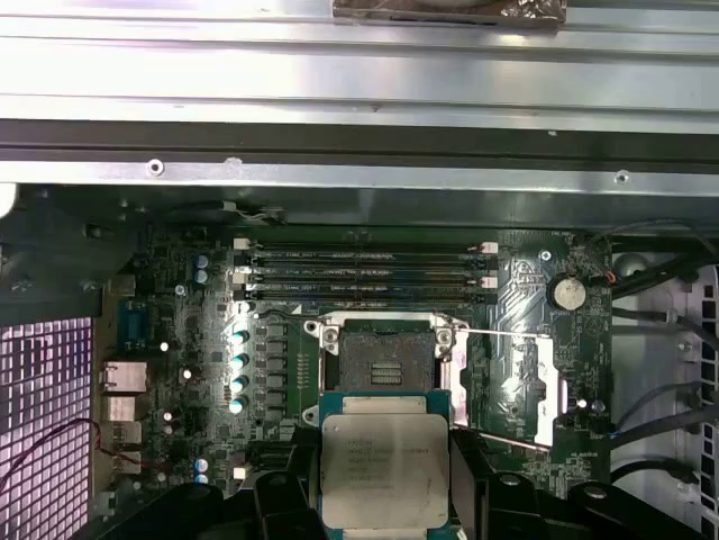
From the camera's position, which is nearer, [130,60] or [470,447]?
[470,447]

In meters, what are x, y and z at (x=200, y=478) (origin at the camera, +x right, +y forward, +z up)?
(-0.095, 0.268, -0.122)

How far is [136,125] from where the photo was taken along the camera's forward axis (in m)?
0.130

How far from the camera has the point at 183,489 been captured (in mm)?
104

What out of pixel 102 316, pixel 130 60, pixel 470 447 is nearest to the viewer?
pixel 470 447

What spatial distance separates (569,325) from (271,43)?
0.274m

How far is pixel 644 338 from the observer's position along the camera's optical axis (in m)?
0.296

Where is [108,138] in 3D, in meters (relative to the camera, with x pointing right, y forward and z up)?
(-0.073, 0.130, 0.041)

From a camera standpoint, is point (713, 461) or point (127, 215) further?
point (713, 461)

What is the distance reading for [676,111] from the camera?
0.309 meters

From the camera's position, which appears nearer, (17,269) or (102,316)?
(17,269)

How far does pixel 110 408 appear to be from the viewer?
0.816ft

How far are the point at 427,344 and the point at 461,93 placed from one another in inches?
6.86

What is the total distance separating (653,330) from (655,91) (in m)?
0.167

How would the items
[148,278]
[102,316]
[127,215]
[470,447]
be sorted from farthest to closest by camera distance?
1. [148,278]
2. [102,316]
3. [127,215]
4. [470,447]

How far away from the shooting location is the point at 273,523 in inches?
3.61

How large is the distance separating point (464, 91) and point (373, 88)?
6.3cm

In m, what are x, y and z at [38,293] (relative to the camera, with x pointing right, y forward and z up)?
(-0.129, 0.178, -0.007)

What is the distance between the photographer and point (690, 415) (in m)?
0.219

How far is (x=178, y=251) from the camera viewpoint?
11.03 inches

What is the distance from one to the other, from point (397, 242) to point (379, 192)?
13.7 centimetres

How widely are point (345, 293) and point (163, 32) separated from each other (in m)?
0.221

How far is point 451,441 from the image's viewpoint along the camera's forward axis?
148 millimetres
